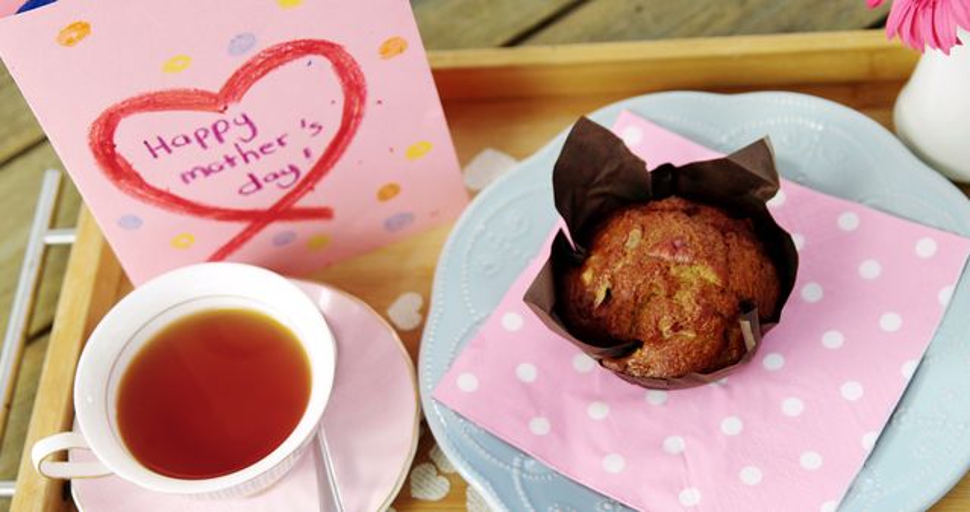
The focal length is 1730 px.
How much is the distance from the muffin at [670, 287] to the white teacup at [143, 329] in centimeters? about 18.8 cm
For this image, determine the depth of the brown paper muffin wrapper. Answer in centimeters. about 61.9 cm
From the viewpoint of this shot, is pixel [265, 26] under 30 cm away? no
